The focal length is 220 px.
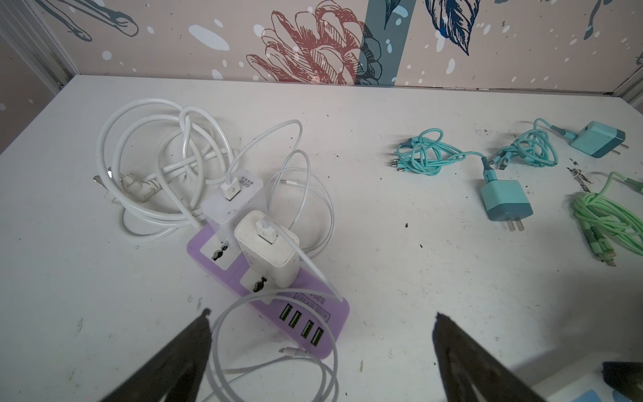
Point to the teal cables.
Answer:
[428,159]

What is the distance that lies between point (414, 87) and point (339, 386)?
1.728 ft

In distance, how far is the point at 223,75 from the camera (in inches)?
17.82

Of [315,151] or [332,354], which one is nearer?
[332,354]

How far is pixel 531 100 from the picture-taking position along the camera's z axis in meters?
0.47

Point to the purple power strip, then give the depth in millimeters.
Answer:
(336, 320), 189 millimeters

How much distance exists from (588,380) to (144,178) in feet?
1.56

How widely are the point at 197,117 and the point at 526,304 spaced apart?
48.7 cm

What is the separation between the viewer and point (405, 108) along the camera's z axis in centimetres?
41.7

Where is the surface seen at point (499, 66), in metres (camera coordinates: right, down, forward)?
(0.387, -0.262, 0.486)

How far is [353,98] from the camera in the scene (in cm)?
41.9

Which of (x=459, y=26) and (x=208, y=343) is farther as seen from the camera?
(x=459, y=26)

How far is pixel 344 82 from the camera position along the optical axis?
48.2 centimetres

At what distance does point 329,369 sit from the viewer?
7.66 inches

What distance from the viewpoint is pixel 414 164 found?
297 mm

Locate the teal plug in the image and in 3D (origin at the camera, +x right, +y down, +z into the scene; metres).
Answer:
(506, 200), at (0.231, 0.005, 0.280)

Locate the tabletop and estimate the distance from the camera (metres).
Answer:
[417, 278], 0.246 metres

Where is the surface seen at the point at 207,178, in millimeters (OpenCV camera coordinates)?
(-147, -22, 294)

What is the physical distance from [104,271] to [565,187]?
0.60m

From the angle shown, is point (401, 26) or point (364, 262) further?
point (401, 26)

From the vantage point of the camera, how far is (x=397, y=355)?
0.675 ft
